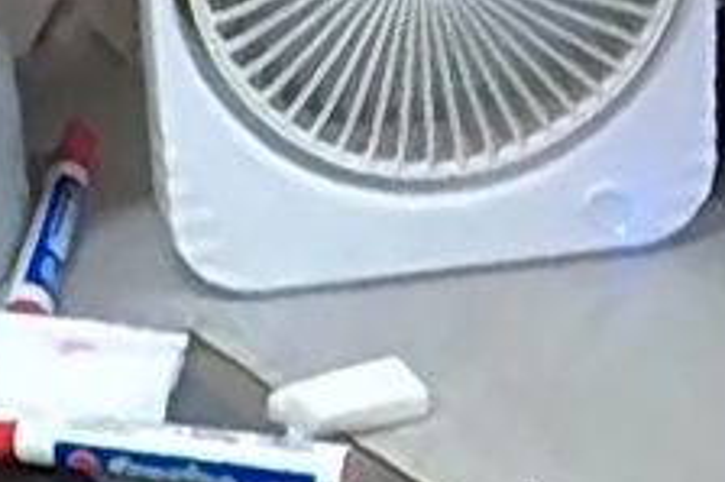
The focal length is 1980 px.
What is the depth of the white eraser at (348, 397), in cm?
60.1
